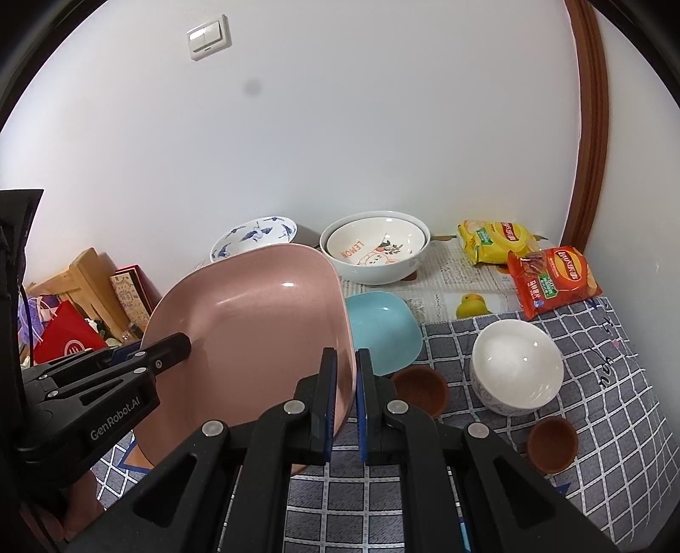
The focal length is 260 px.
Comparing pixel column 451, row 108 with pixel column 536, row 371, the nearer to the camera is pixel column 536, row 371.
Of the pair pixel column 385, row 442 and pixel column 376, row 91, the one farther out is pixel column 376, row 91.
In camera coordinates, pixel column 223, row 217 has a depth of 55.6 cm.
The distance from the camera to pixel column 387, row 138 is 43.7 cm.
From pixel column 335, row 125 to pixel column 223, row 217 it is 33.1 cm.
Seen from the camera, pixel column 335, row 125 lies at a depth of 42.4 cm.
